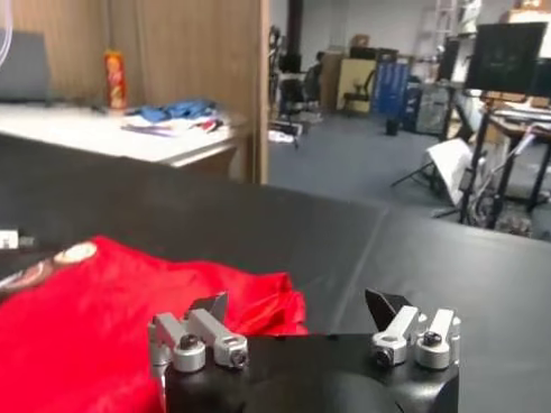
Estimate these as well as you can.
Estimate how far from the lens pixel (199,111) is.
Answer: Somewhere near 1.13 metres.
Say the depth of pixel (357,196).
Answer: It's 3.05 metres away.
What's the z-distance of pixel (198,293) from the camera?
Answer: The camera is 0.33 metres from pixel (198,293).
Which lies at the greater depth: pixel (465,125) or pixel (354,89)?
Answer: That's pixel (354,89).
Calculate the distance from pixel (205,216) to pixel (359,147).
Answer: About 4.42 metres apart.
Is pixel (205,216) more in the foreground than pixel (359,147)? Yes or no?
Answer: Yes.
